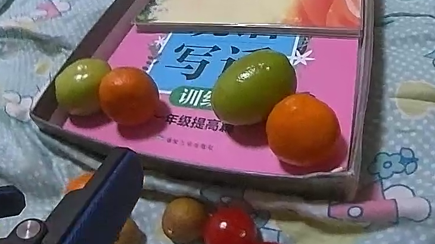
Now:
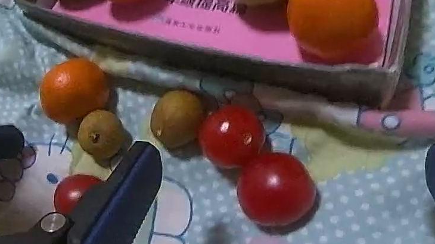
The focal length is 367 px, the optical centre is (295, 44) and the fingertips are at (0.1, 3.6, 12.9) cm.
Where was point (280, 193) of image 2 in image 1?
out of view
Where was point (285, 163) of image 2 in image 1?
out of view
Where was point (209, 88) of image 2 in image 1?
[208, 196]
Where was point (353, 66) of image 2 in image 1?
[319, 173]
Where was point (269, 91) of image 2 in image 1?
[257, 196]
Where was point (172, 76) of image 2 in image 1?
[177, 187]
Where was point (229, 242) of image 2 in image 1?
out of view
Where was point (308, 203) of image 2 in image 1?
out of view
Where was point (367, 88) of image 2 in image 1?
[335, 188]
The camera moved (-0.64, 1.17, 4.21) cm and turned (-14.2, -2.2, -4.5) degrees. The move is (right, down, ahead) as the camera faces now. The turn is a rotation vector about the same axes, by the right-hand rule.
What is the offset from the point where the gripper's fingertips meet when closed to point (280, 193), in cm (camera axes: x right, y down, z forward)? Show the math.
Same point in image 1: out of view, so can't triangulate
Depth by eye ≈ 13.0 cm
Right of the camera ≈ -0.6 cm
Down from the camera ≈ 5.6 cm
From the fingertips = (right, down, depth) - fingertips = (-0.6, 5.6, 13.0) - (0.1, 3.6, 12.9) = (-0.7, 2.0, 0.1) cm
Would closing now pinch that exact spot? no
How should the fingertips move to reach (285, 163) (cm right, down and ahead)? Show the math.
Same point in image 1: out of view, so can't triangulate
Depth by eye ≈ 13.7 cm
Right of the camera ≈ -0.4 cm
Down from the camera ≈ 4.6 cm
From the fingertips = (right, down, depth) - fingertips = (-0.4, 4.6, 13.7) - (0.1, 3.6, 12.9) = (-0.5, 1.0, 0.8) cm
Would closing now pinch that exact spot? maybe
